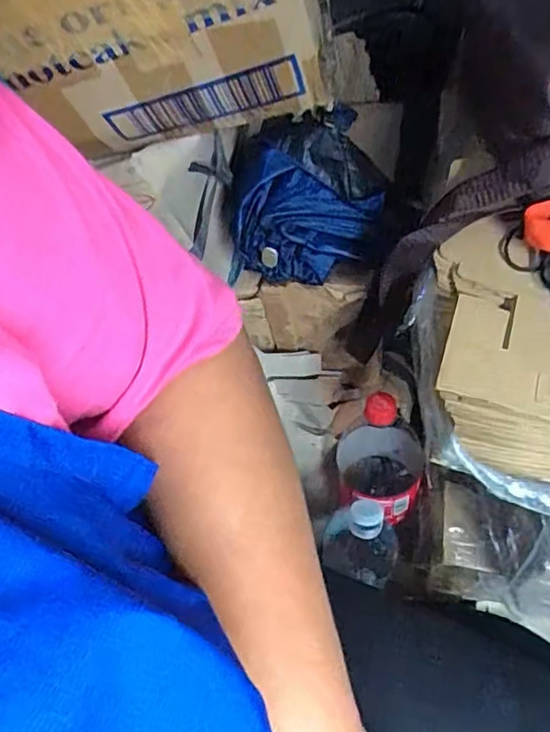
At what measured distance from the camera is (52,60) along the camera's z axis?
406 mm

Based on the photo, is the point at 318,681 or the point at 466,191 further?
the point at 466,191

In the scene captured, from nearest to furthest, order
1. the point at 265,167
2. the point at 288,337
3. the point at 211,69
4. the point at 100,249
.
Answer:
the point at 100,249, the point at 211,69, the point at 265,167, the point at 288,337

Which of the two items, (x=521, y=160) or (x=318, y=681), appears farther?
(x=521, y=160)

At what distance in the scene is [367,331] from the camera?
56.8 centimetres

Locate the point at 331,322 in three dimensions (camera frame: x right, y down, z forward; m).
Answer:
(0.057, -0.044, 0.580)

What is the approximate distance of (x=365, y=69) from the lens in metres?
0.732

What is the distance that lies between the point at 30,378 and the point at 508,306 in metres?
0.337

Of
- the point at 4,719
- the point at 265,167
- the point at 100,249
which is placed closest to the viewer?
the point at 4,719

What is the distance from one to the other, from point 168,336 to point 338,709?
0.555ft

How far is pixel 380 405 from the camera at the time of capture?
0.559m

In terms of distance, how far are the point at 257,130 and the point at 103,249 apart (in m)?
0.318

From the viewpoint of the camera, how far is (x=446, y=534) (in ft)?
1.854

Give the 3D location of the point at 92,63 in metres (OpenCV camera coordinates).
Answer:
(-0.132, -0.218, 0.411)

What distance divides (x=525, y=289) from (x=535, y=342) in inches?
1.96

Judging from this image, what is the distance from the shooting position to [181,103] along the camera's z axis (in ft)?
1.473

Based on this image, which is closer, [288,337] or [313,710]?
[313,710]

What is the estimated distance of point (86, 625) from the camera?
139 mm

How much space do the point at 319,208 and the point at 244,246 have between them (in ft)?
0.256

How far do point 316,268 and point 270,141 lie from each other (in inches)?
4.69

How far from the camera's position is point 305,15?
39.1cm

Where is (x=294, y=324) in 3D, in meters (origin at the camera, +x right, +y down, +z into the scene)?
(0.020, -0.043, 0.593)

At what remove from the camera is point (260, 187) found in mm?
505
